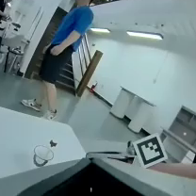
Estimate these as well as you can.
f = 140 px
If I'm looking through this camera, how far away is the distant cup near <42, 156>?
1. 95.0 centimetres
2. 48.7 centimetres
2
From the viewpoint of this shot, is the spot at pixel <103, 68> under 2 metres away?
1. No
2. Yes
1
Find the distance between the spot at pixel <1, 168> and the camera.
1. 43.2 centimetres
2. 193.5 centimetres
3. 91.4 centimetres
1
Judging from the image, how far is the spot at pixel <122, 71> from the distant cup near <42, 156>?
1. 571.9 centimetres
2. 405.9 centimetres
2
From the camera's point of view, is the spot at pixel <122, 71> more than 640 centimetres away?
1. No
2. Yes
1
